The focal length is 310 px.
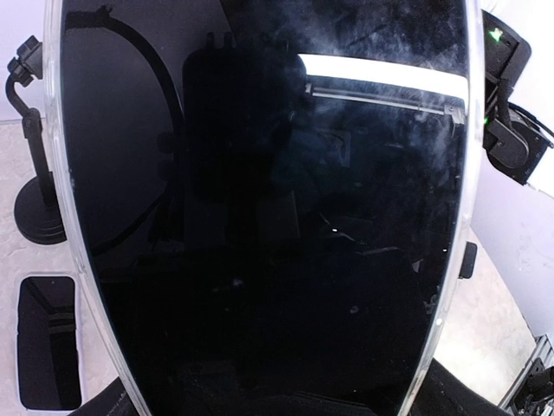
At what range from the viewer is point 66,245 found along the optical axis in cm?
31.0

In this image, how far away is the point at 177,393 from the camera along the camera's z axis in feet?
0.197

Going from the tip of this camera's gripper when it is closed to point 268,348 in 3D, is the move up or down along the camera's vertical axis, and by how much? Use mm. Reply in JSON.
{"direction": "up", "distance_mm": 22}

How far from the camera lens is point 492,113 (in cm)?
23.3

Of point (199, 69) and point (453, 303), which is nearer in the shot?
point (199, 69)

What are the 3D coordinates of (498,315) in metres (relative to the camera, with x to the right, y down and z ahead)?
(0.474, 0.229, 0.511)

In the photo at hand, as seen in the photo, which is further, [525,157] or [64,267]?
[64,267]

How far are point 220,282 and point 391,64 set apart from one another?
0.156 feet

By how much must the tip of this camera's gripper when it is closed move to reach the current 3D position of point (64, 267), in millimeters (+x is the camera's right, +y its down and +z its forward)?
(-250, 18, 199)

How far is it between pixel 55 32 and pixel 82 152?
23mm

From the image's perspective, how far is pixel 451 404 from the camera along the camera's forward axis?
0.201ft

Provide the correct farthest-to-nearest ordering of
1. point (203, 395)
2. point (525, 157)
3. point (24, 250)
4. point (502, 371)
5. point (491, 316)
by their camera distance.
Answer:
point (491, 316)
point (502, 371)
point (24, 250)
point (525, 157)
point (203, 395)

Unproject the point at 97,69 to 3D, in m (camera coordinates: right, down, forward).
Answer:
(-0.030, -0.023, 0.041)

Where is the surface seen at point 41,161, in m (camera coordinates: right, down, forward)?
(-0.262, -0.052, 0.266)

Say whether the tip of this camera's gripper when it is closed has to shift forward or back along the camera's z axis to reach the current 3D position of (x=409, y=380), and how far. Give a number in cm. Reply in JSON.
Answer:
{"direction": "back", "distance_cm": 3.0}

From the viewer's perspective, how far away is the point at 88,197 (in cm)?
4.7

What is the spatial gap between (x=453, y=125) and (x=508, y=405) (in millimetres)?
639

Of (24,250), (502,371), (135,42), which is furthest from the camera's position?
(502,371)

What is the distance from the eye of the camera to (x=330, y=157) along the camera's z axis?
48 mm

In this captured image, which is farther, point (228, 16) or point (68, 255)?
point (68, 255)

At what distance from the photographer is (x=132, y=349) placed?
0.056 metres

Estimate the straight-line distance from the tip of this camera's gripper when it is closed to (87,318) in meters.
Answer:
0.281

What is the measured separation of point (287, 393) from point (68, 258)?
348 mm

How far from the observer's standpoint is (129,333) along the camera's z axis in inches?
2.16

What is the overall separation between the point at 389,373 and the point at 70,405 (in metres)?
0.300

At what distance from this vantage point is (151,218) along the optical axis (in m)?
0.049

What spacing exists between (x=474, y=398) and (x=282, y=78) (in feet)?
0.281
